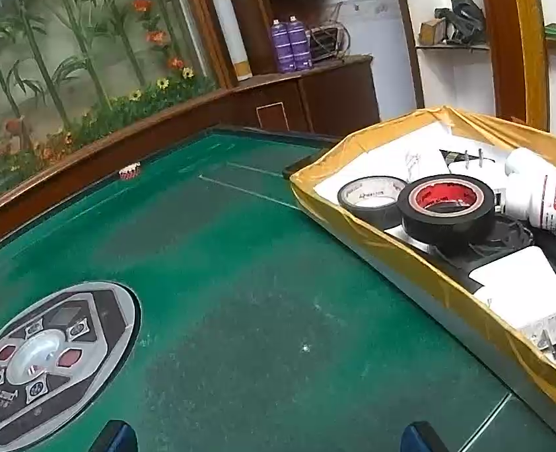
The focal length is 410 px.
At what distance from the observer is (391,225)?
0.29 meters

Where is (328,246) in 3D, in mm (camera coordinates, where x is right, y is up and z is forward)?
(39, -16, 312)

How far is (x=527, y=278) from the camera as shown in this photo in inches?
6.80

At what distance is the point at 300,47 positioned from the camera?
147.7 cm

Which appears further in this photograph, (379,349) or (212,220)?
(212,220)

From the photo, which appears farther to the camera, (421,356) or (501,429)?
(421,356)

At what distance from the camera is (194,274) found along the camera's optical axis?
0.32 meters

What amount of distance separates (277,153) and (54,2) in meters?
1.18

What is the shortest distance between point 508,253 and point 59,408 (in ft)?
0.96

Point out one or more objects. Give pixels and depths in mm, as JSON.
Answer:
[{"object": "round grey control panel", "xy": [45, 365], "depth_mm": 262}, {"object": "wooden rail", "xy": [22, 199], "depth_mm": 1113}]

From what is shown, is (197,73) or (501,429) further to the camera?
(197,73)

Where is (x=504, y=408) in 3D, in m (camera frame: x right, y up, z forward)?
(0.107, -0.079, 0.153)

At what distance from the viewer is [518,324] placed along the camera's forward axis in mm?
156

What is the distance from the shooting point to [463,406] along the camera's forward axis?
6.37 inches

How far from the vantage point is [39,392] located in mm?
237

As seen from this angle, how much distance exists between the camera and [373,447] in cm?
15.6

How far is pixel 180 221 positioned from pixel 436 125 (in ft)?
0.93
